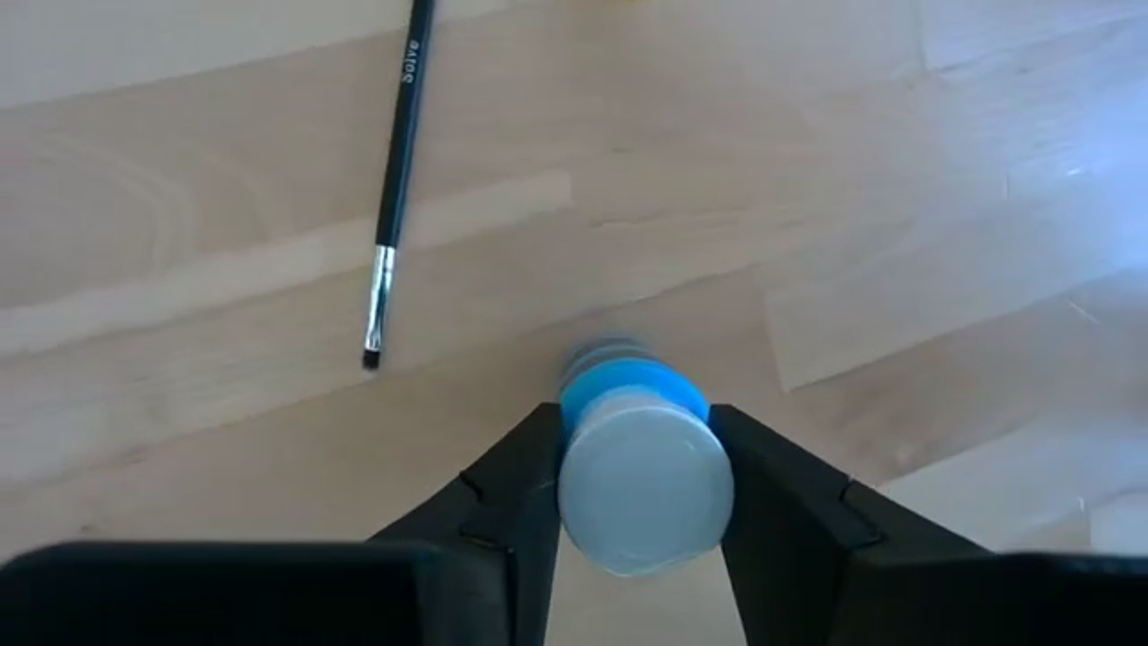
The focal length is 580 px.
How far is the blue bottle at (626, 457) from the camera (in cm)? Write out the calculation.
Actual span ≈ 2.5 cm
Opposite edges: (564, 457), (727, 457)
Span in pixels = 727 - 564 = 163 px
Depth = focal length · actual span / span in pixels = 580 · 2.5 / 163 = 8.9 cm
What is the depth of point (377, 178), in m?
0.164
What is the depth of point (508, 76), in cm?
16.8
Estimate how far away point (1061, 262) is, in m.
0.219
